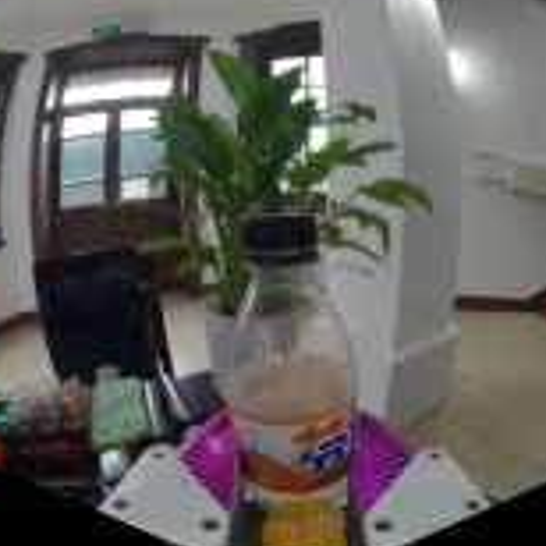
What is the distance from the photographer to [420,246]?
1.05 meters

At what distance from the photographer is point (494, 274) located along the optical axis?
2.51 meters

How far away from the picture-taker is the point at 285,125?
1.384ft

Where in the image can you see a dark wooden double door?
[118, 143]

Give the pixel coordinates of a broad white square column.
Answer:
[384,136]

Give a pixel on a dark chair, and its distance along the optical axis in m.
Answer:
(97, 320), 0.760 m

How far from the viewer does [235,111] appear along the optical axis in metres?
3.12

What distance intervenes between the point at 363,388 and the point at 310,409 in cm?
124.0

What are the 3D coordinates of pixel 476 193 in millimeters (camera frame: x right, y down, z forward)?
(1989, -809, 2494)

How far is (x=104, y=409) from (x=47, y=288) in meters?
0.61

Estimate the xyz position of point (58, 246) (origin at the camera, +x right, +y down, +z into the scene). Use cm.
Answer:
(-252.5, -32.8, 297.0)

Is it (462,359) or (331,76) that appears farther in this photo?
(462,359)

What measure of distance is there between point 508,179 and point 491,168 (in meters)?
0.22

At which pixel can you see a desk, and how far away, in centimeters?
(193, 391), 49.8 centimeters

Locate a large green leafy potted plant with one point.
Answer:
[260, 154]

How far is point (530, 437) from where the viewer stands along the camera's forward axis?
888 millimetres

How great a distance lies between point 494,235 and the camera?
2.46 meters

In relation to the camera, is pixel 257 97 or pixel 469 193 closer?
pixel 257 97

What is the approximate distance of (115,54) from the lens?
8.071 feet

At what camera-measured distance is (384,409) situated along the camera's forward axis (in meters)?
1.09

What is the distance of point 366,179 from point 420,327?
62.9cm

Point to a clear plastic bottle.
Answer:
(296,384)

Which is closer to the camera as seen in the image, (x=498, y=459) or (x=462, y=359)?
(x=498, y=459)
